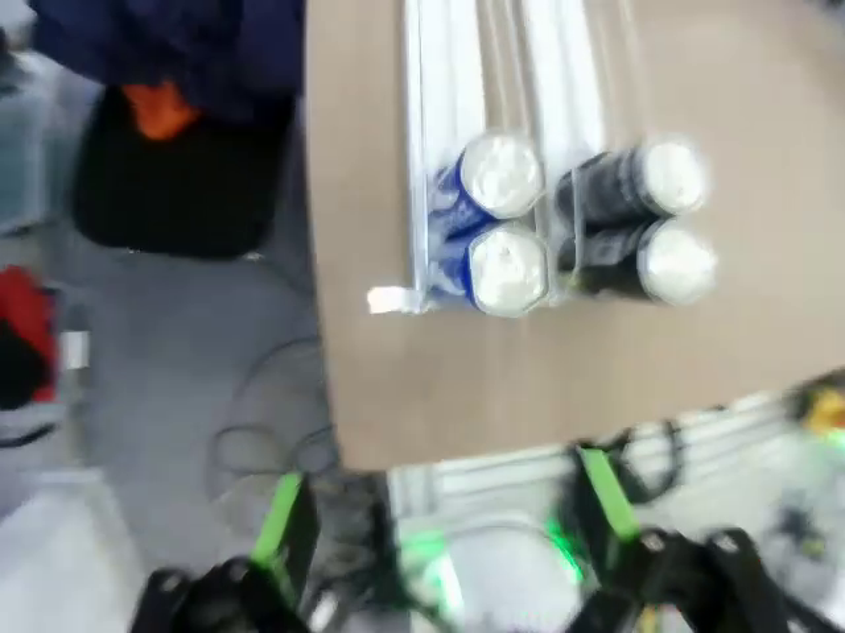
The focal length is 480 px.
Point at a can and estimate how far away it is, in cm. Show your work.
Pixel: (491, 269)
Edge pixels: (489, 226), (489, 313)
Apparent size = 313 - 226 = 87 px
True size ≈ 4.7 cm
Depth = focal length × true size / apparent size = 480 × 4.7 / 87 = 25.9 cm
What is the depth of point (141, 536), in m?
1.247
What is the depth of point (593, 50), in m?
0.396
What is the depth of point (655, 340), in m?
0.433
